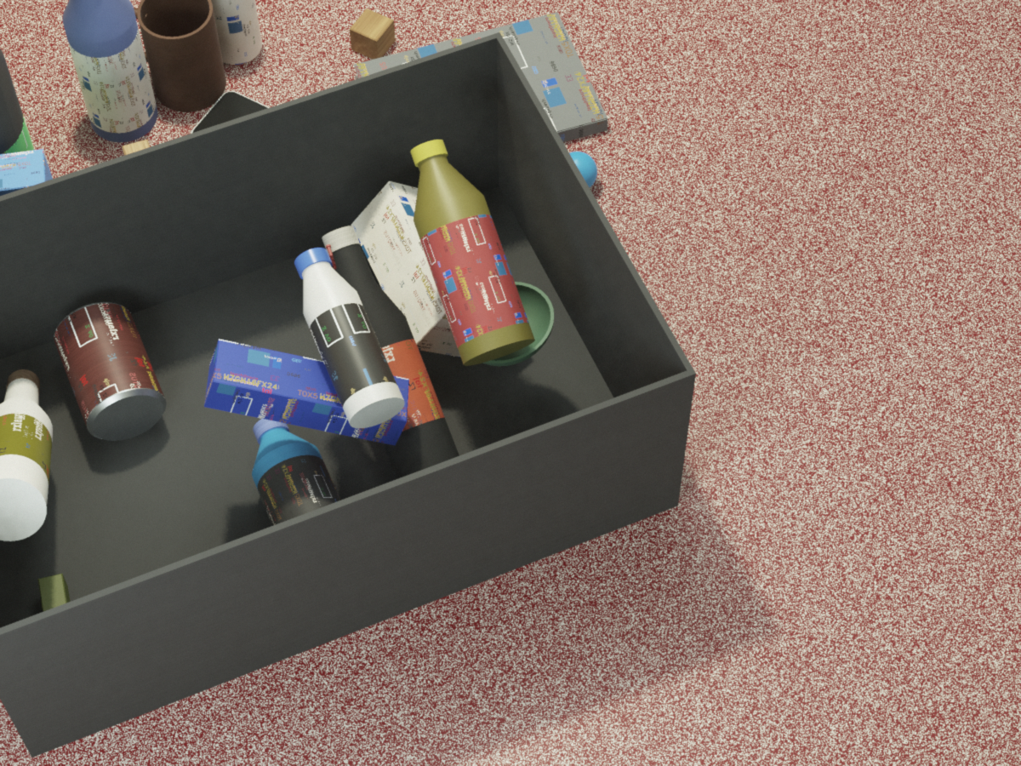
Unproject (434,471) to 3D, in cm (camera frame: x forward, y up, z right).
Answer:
(158.2, -6.9, -6.0)

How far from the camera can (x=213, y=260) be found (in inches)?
75.32

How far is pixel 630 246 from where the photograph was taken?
1.97 metres

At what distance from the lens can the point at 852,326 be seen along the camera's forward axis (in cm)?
191.8

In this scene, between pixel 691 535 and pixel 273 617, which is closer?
pixel 273 617

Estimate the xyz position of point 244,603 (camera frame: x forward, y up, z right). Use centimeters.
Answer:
(162.7, -17.8, -21.4)

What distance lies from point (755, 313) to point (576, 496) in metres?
0.32

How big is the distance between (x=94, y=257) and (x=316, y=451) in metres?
0.27

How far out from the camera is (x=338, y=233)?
180.5 cm

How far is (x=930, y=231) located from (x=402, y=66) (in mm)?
552

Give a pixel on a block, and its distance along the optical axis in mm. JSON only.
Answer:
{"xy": [372, 34], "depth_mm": 2074}

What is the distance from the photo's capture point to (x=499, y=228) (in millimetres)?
1978

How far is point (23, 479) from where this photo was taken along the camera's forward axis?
5.437ft

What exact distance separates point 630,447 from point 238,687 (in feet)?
1.28

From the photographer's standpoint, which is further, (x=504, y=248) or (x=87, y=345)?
(x=504, y=248)

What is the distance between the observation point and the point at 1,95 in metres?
1.79

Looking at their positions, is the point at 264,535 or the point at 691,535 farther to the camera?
the point at 691,535

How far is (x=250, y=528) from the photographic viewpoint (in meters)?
1.80
